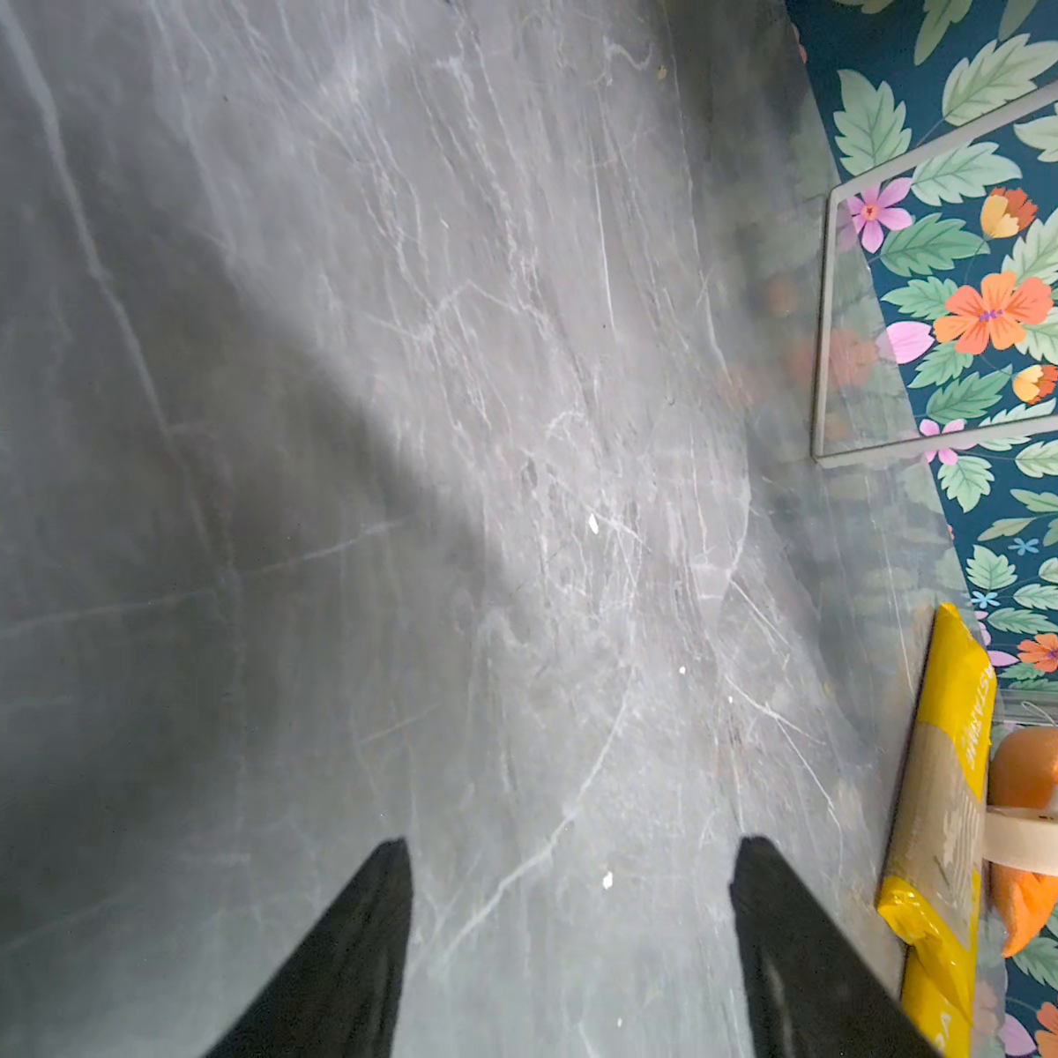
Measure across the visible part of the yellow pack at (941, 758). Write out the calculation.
True size: about 28.7 cm
Opposite edges: (923, 973), (954, 608)
Apparent size = sqrt((954 - 923)^2 + (973 - 608)^2) = 366 px
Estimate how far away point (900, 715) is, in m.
0.440
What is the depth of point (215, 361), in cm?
11.4
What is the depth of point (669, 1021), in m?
0.201
